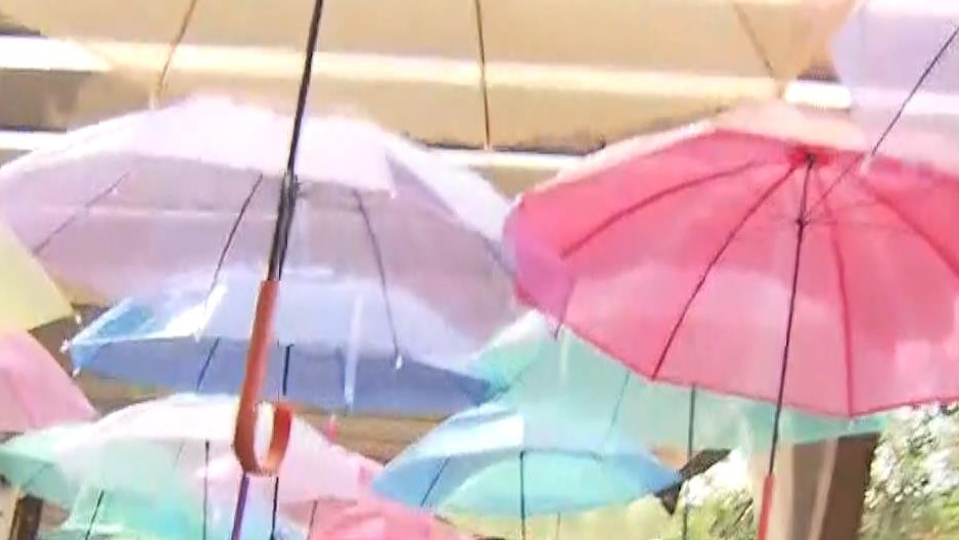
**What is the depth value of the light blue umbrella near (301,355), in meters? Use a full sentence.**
The light blue umbrella near (301,355) has a depth from the camera of 4.794 m.

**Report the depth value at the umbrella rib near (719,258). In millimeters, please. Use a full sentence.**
Relative to the camera, the umbrella rib near (719,258) sits at a depth of 4018 mm.

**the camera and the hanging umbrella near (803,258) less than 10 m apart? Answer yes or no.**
Yes

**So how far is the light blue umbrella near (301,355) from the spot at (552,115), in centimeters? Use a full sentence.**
Between the light blue umbrella near (301,355) and the spot at (552,115), the distance is 104.3 cm.

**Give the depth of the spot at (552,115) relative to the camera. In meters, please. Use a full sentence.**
Relative to the camera, the spot at (552,115) sits at a depth of 3.974 m.

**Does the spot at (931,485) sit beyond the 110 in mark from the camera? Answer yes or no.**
Yes

